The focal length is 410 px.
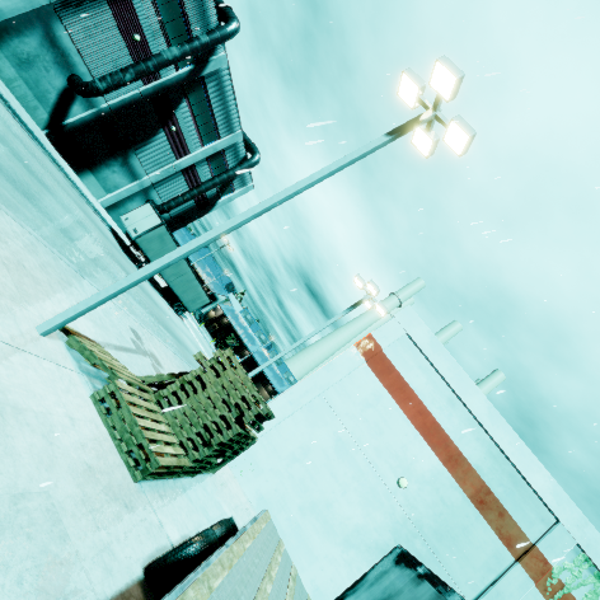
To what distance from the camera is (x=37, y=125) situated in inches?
1195

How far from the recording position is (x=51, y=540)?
4.62m

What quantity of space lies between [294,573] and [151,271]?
265 inches

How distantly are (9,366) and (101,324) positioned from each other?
6334 millimetres

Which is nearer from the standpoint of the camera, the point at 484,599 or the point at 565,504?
the point at 484,599

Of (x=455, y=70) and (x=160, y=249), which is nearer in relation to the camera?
(x=455, y=70)

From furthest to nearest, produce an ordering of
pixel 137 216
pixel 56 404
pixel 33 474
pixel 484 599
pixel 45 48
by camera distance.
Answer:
pixel 137 216 → pixel 45 48 → pixel 484 599 → pixel 56 404 → pixel 33 474

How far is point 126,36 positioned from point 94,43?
213 centimetres

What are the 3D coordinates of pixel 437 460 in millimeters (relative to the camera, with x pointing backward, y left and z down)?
(-17021, -6053, 7030)

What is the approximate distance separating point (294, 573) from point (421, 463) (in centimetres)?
1054

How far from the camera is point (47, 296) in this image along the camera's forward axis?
9586 mm

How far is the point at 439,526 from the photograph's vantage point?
52.6 ft

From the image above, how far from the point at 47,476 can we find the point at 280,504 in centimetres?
1313

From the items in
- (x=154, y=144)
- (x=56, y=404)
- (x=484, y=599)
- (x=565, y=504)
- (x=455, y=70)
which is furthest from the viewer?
(x=154, y=144)

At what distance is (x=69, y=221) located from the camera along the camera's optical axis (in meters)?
19.9

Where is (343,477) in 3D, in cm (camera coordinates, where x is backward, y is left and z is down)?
(-1691, -193, 758)

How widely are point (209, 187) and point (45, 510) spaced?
1585 inches

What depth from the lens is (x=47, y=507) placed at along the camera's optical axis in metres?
4.93

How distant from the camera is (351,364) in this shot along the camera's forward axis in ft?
60.9

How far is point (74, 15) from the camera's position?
26.5m

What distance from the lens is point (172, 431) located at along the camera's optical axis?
386 inches

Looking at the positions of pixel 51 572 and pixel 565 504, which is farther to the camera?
pixel 565 504

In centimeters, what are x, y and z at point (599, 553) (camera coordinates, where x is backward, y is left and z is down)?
(-1517, -1211, 1026)
